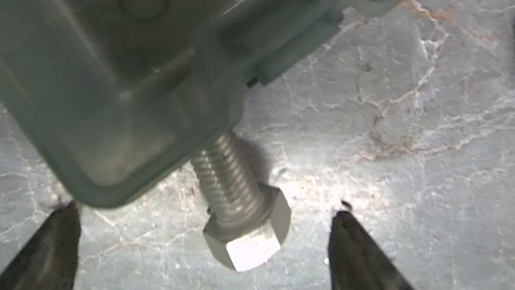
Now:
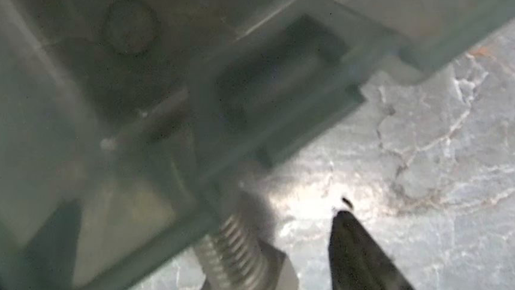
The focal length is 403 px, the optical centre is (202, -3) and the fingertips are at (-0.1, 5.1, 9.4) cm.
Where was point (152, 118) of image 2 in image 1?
[163, 74]
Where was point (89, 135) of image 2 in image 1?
[109, 88]
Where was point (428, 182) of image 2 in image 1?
[401, 130]
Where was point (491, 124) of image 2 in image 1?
[453, 79]
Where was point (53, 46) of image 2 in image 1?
[78, 13]
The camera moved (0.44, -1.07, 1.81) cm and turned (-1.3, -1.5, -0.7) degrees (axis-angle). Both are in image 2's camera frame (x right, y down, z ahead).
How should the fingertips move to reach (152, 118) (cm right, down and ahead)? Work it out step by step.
Match in image 1: (163, 74)
Lens distortion: small
With the camera's turn undone = (163, 74) rotated by (1.3, 1.5, 0.7) degrees = (173, 64)
Parallax in y = 64 - 118 = -54 px
Pixels from centre = 64 - (-3) = 67 px
Depth = (focal length * move down - pixels from centre * move ahead) / parallax = (403 * (-1.07) - 67 * 1.81) / (-54) = (-431.21 - 121.27) / (-54) = -552.48 / (-54) = 10.2 cm
Right of the camera ~ -1.3 cm
Down from the camera ~ 2.9 cm
From the fingertips = (right, down, depth) - fingertips = (-1.3, 2.9, 10.2) - (-0.1, 5.1, 9.4) = (-1.2, -2.2, 0.8) cm
Between the fingers? no
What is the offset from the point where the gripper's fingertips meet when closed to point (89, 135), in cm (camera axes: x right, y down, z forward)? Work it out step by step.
Match in image 1: (109, 88)
Lens distortion: small
With the camera's turn undone = (109, 88) rotated by (1.3, 1.5, 0.7) degrees = (119, 77)
Parallax in y = 77 - 135 = -58 px
Pixels from centre = 77 - (-3) = 80 px
Depth = (focal length * move down - pixels from centre * move ahead) / parallax = (403 * (-1.07) - 80 * 1.81) / (-58) = (-431.21 - 144.8) / (-58) = -576.01 / (-58) = 9.9 cm
Right of the camera ~ -2.8 cm
Down from the camera ~ 3.2 cm
From the fingertips = (right, down, depth) - fingertips = (-2.8, 3.2, 9.9) - (-0.1, 5.1, 9.4) = (-2.7, -1.9, 0.5) cm
Between the fingers? maybe
